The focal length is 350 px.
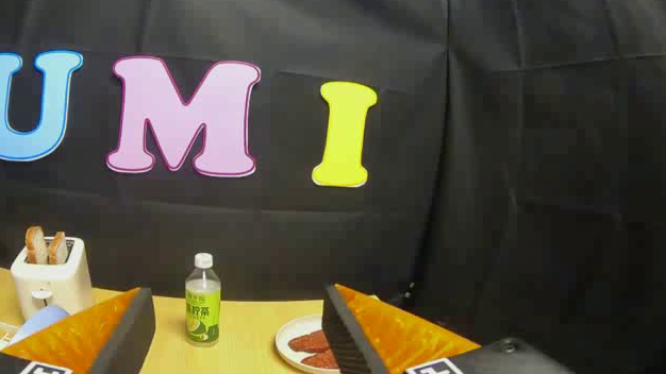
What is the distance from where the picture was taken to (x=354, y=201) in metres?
0.91

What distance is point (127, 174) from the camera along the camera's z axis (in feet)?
2.21

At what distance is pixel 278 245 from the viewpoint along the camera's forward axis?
2.761ft

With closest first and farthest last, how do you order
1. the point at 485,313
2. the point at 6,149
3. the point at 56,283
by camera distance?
the point at 56,283 < the point at 6,149 < the point at 485,313

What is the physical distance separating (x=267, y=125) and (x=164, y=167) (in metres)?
0.26

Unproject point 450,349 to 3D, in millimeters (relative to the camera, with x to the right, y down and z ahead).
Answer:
(41, 60, 97)

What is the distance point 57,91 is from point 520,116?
1.15m

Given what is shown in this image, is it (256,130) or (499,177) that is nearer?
(256,130)

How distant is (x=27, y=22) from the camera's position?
50.4 centimetres

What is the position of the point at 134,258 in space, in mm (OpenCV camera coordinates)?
(-451, 208, 708)

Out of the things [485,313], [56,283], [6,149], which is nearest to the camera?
[56,283]

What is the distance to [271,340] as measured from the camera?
59.6 cm

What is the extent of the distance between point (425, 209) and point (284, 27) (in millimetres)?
696

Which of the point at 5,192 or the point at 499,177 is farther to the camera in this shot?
the point at 499,177

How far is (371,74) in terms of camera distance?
0.88m

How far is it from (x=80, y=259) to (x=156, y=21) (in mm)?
627

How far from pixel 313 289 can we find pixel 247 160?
432 mm

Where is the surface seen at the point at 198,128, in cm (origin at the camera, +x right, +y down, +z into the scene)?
(-29.5, -14.9, 71.7)

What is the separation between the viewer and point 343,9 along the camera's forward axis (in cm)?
82.7

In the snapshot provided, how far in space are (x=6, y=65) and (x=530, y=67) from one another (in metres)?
1.35

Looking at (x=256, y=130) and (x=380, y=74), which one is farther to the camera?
(x=380, y=74)

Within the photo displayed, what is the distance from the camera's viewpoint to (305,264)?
880 mm

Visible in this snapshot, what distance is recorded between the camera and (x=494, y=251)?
2.843 feet
